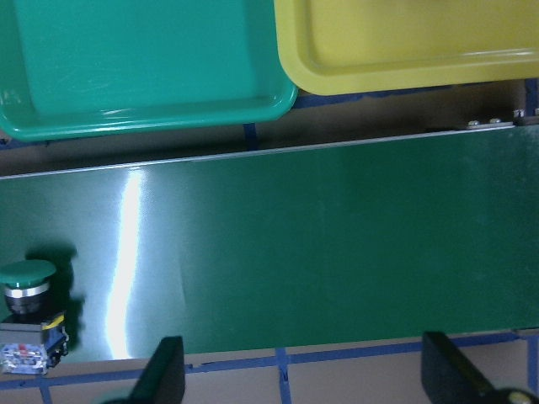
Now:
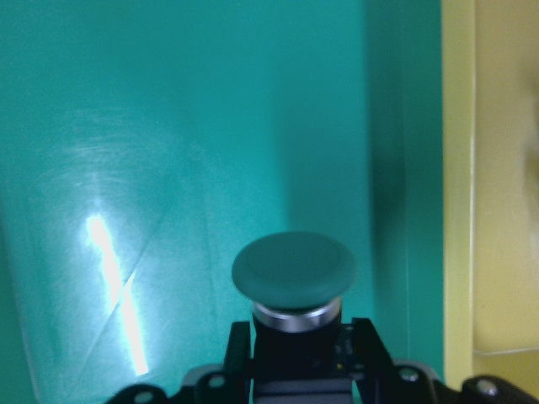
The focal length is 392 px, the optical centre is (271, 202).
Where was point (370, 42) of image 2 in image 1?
out of view
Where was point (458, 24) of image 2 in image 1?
out of view
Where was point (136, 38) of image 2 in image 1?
out of view
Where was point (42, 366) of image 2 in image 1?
[31, 70]
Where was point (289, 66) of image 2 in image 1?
out of view
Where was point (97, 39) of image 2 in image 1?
out of view
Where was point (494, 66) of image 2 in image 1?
out of view
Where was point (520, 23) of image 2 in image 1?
out of view
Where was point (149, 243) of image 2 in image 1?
out of view
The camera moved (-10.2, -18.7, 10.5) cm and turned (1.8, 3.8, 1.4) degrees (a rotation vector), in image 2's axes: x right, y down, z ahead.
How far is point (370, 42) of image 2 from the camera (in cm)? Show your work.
In image 1: out of view, so can't triangulate
Estimated depth ≈ 19.2 cm
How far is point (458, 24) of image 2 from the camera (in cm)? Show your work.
In image 1: out of view, so can't triangulate
Estimated depth ≈ 16.3 cm
